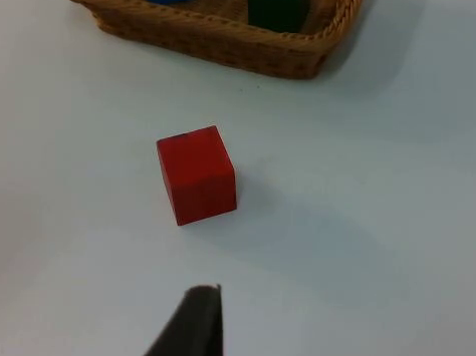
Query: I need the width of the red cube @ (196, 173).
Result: 2.0 inches
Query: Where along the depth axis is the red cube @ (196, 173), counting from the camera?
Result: 17.3 inches
